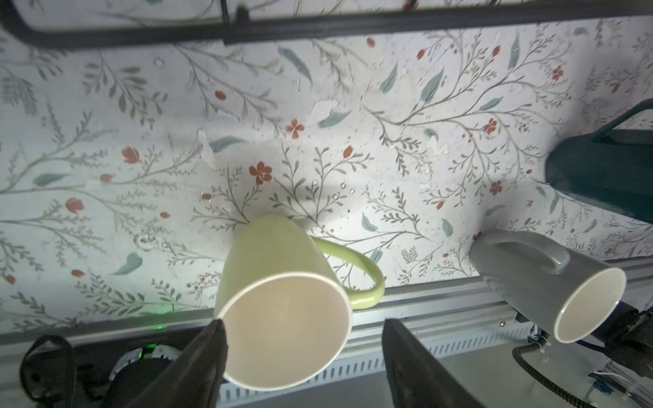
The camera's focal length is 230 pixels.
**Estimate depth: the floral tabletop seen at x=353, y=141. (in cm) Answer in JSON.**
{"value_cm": 21.3}

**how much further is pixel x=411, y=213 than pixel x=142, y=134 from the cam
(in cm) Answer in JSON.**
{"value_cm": 8.6}

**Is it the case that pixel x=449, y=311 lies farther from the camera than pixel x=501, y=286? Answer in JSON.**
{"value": true}

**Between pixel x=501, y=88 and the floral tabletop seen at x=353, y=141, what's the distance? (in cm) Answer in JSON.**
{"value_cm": 16.8}

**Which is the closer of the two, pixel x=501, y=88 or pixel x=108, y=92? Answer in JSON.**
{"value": "pixel x=108, y=92"}

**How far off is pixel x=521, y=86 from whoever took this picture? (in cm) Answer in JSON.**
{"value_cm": 23.9}

